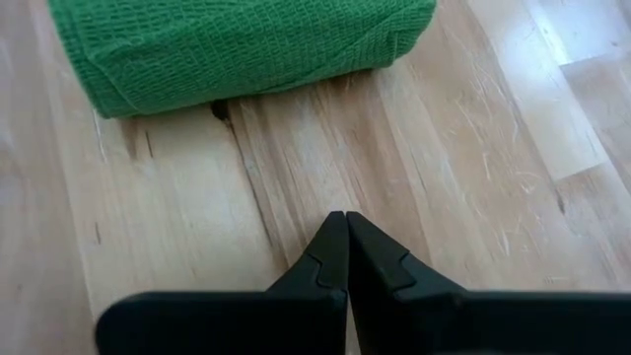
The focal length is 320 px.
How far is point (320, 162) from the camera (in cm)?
11.8
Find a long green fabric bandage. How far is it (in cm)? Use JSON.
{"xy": [168, 54], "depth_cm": 8.2}
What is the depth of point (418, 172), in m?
0.13
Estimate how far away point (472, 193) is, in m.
0.13
